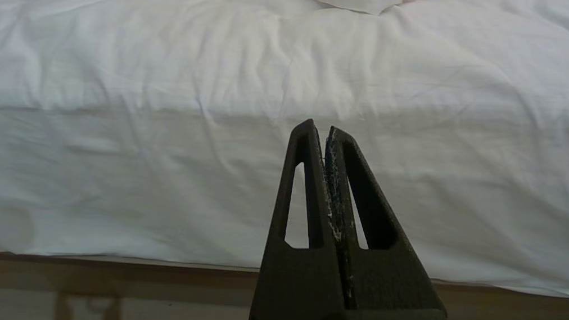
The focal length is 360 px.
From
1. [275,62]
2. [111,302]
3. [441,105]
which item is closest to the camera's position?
[441,105]

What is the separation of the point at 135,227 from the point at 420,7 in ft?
1.316

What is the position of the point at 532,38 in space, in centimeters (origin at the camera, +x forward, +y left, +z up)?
(33.0, -23.3, 11.4)

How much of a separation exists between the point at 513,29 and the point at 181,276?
0.724m

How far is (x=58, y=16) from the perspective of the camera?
1.237ft

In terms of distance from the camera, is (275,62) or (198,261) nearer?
(275,62)

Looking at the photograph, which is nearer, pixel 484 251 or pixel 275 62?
pixel 275 62

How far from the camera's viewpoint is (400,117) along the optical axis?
30.7 cm

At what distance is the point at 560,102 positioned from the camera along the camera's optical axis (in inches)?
11.70

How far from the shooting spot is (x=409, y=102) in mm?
304

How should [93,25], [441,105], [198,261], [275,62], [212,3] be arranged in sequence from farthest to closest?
[198,261] > [212,3] > [93,25] > [275,62] > [441,105]

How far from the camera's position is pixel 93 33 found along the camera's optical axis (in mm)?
363

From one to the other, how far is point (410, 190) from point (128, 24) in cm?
32.3

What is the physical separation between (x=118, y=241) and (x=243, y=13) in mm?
307

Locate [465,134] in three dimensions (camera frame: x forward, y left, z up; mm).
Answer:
(309, -156, 22)

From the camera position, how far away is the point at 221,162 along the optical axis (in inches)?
13.87

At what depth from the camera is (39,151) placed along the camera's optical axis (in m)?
0.387

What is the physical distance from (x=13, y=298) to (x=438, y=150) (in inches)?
34.19

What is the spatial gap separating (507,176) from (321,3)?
0.863ft

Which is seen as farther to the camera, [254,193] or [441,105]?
[254,193]

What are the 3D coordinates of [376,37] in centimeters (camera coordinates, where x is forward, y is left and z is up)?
(33.1, -8.5, 11.2)

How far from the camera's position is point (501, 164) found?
1.041 ft

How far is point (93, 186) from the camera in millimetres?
406
